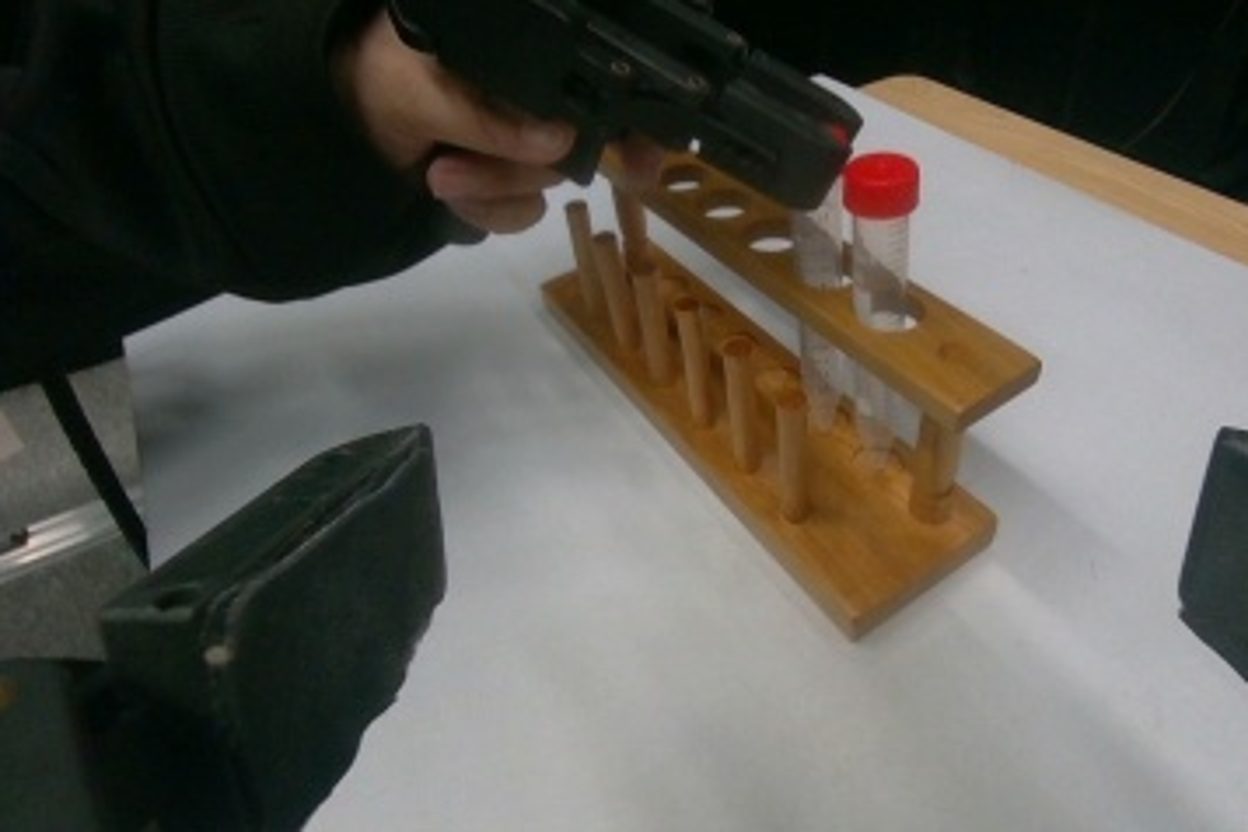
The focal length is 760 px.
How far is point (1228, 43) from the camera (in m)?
1.289
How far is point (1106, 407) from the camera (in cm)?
32.3
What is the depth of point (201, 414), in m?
0.351
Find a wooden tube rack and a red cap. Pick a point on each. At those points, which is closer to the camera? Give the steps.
Wooden tube rack: at (872, 526), depth ≈ 26.5 cm
Red cap: at (879, 176), depth ≈ 20.7 cm
Depths: 20.7 < 26.5
Closer: red cap
